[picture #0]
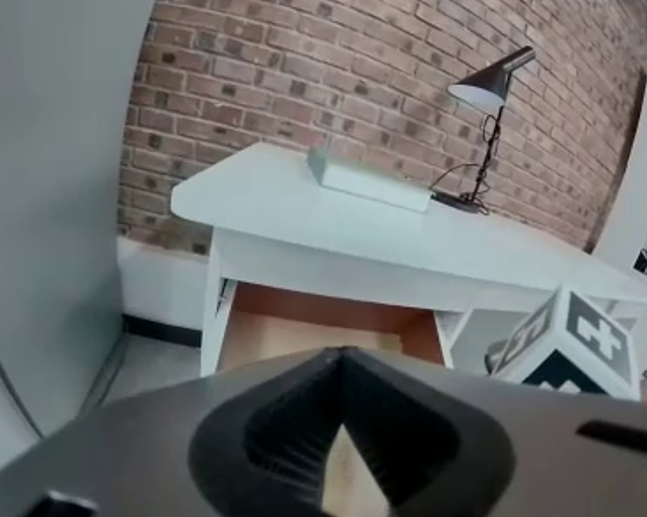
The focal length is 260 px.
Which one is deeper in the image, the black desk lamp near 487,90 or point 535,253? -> The black desk lamp near 487,90.
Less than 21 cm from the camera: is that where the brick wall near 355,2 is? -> No.
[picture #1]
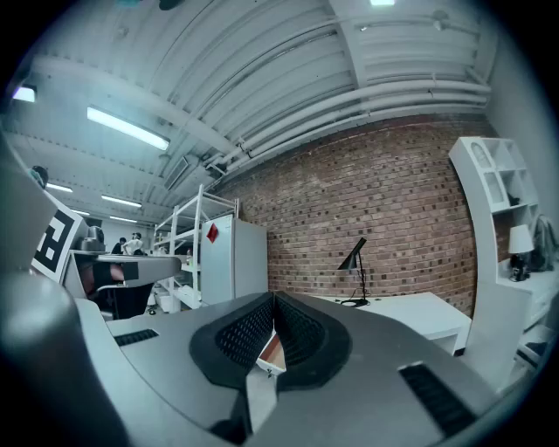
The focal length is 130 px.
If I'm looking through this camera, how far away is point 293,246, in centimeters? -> Approx. 137.5 cm.
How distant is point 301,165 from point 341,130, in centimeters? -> Approx. 65.4 cm.
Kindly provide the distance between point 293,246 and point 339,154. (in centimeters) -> Approx. 112.8 cm.
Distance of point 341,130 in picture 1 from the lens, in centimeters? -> Approx. 128.4 cm.
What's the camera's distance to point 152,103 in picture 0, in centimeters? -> Approx. 56.9 cm.
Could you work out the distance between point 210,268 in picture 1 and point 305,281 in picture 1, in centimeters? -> Approx. 91.3 cm.
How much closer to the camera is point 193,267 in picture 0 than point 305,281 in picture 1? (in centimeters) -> 44.7 cm.
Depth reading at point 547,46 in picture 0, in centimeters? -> Approx. 60.5 cm.
